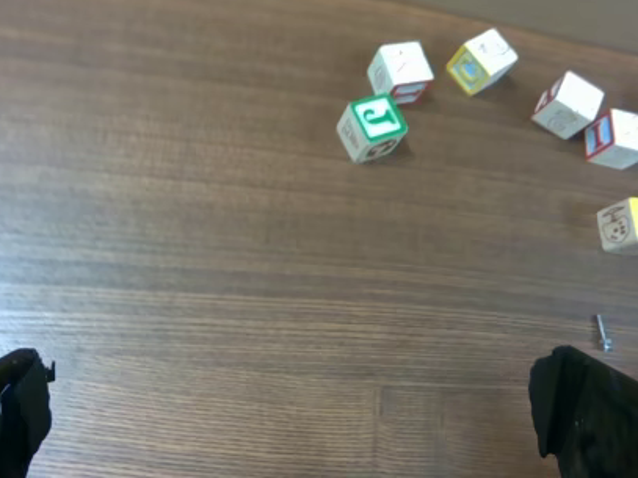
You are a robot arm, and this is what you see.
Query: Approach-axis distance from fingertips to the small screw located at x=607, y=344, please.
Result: Looking down the gripper's axis, the fingertips are behind the small screw located at x=607, y=344 by 175 mm.
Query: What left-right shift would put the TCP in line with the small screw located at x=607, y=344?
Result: The side offset from the fingertips to the small screw located at x=607, y=344 works out to 196 mm to the right.
